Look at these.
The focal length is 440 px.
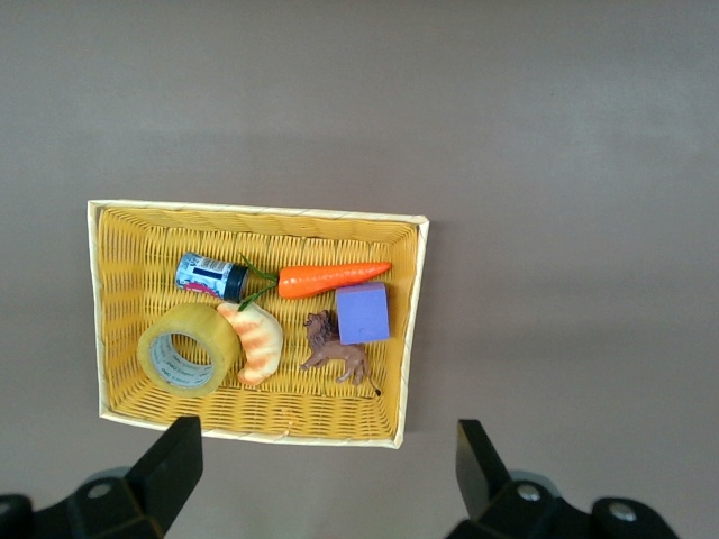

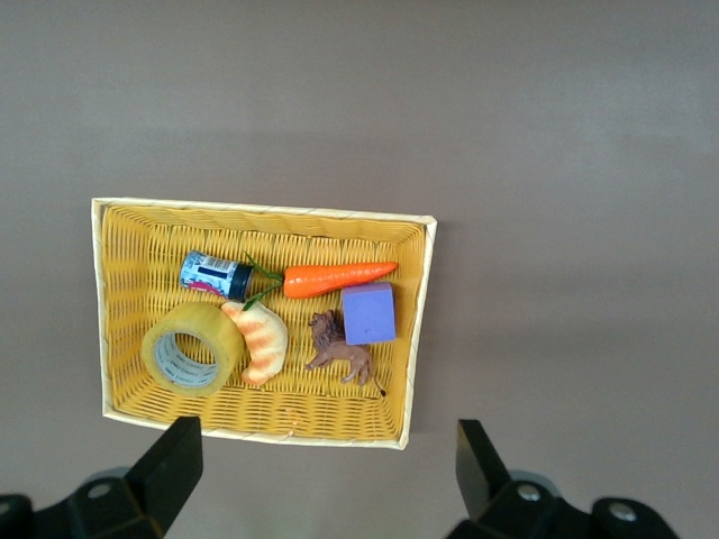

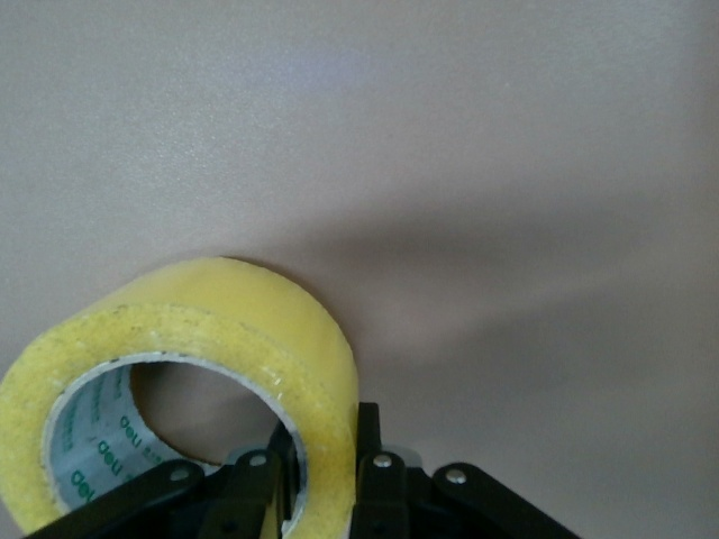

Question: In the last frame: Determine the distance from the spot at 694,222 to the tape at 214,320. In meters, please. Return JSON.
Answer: {"answer_m": 0.188}

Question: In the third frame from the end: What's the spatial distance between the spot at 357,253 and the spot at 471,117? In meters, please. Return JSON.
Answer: {"answer_m": 0.218}

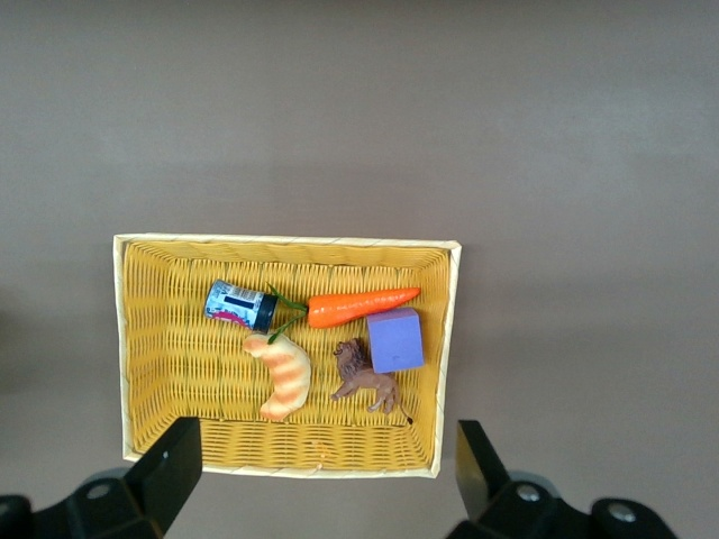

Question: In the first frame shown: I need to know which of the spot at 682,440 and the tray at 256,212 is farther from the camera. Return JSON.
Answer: {"answer": "spot at 682,440"}

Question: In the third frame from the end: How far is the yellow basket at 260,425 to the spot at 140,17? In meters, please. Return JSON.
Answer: {"answer_m": 0.515}

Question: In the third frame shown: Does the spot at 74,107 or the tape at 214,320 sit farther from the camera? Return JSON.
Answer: {"answer": "spot at 74,107"}

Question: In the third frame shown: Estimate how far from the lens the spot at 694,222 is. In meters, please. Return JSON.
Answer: {"answer_m": 0.175}

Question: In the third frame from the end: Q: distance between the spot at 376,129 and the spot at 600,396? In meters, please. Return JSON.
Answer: {"answer_m": 0.470}

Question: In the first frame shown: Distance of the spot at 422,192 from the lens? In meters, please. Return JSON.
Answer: {"answer_m": 0.549}

